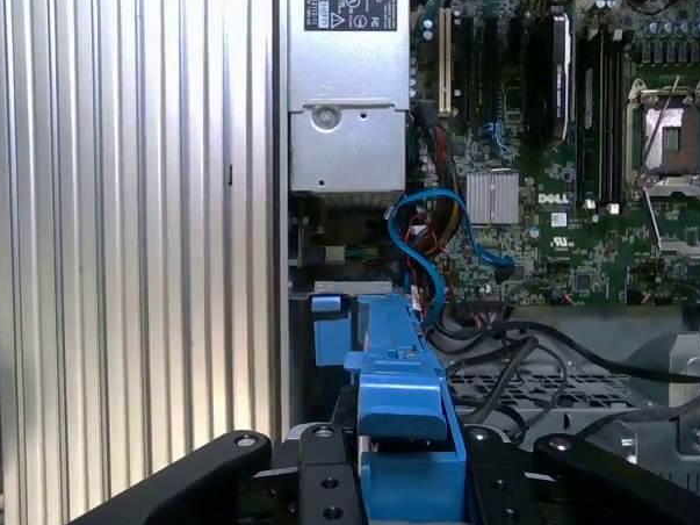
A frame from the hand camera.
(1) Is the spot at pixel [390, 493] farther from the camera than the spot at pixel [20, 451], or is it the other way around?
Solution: The spot at pixel [20, 451].
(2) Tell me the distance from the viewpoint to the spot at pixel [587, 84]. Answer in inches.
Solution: About 14.7 inches.
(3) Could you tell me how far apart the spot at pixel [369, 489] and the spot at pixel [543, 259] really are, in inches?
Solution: About 13.4 inches.
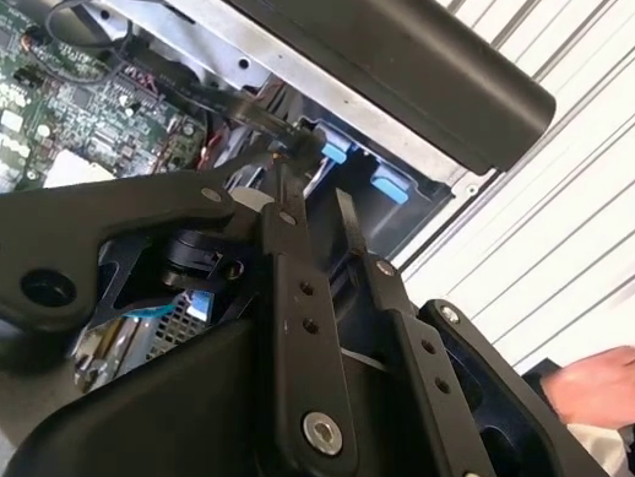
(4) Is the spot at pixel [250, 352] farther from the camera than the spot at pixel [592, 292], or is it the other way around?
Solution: The spot at pixel [592, 292].
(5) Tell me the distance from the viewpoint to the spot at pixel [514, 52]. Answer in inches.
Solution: About 12.5 inches.
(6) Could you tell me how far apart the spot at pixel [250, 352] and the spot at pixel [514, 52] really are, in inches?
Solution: About 12.1 inches.
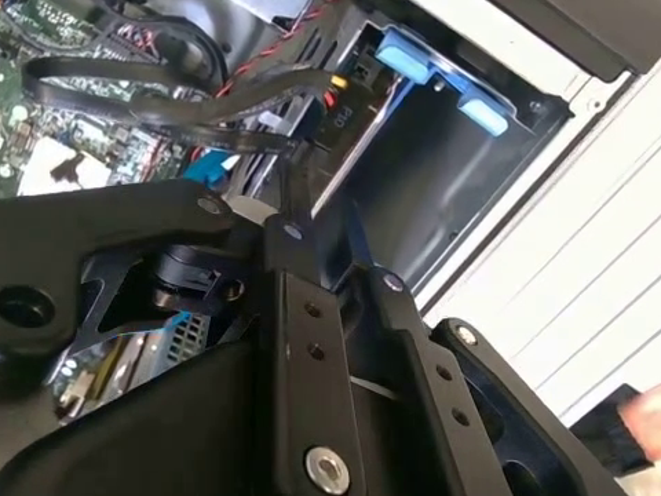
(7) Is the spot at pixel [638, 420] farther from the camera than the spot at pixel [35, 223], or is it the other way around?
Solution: The spot at pixel [638, 420].
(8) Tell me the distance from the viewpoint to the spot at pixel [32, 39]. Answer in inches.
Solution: About 11.0 inches.
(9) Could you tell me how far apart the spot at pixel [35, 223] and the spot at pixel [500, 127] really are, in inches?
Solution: About 5.5 inches.
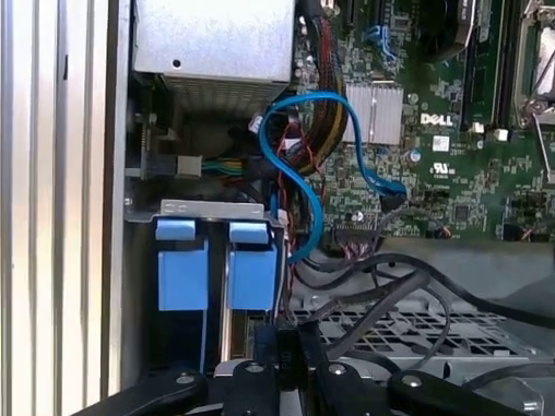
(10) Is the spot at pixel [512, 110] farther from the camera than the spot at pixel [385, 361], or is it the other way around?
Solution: The spot at pixel [512, 110].
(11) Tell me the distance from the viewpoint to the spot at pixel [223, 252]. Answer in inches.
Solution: About 7.8 inches.
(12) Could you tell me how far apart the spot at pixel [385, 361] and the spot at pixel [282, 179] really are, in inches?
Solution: About 4.8 inches.
